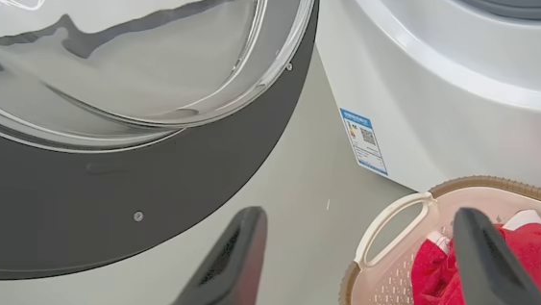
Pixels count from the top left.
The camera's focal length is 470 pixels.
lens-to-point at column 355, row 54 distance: 59 cm
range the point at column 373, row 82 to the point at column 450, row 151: 13 cm
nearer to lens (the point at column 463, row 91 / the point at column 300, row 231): the point at column 463, row 91
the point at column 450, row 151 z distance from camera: 55 cm
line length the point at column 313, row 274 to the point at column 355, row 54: 31 cm
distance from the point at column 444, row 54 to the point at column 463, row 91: 5 cm
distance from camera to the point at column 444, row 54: 48 cm
